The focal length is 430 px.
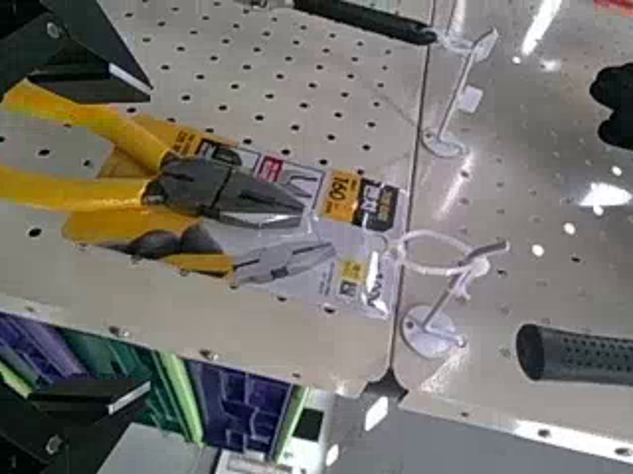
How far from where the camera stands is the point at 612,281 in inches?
11.45

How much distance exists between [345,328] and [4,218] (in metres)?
0.204

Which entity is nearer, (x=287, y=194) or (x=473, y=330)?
(x=287, y=194)

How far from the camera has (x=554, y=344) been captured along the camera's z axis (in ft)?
0.553

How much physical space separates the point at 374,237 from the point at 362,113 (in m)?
0.200

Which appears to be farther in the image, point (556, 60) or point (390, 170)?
point (556, 60)

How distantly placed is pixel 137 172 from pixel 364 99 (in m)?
0.237

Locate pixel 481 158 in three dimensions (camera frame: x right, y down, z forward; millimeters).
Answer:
(138, -66, 348)

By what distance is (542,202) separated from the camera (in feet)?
1.076

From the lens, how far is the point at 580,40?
0.503 metres

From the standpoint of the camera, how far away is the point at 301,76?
0.377 metres

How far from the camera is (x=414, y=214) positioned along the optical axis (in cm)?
30.4

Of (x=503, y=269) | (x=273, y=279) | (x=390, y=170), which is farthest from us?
(x=390, y=170)

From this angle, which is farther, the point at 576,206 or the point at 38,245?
the point at 576,206

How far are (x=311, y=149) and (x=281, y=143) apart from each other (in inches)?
0.89

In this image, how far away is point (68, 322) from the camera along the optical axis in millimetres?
247

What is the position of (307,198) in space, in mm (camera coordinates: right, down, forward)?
(-4, -18, 196)

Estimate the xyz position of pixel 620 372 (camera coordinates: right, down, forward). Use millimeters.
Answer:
(125, 56, 165)

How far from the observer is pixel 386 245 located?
7.46 inches

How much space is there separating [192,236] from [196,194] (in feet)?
0.056

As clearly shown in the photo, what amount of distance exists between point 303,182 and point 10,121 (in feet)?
0.741

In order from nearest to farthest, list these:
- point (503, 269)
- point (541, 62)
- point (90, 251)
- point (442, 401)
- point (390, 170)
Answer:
point (442, 401) < point (90, 251) < point (503, 269) < point (390, 170) < point (541, 62)

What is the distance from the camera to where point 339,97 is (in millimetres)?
367
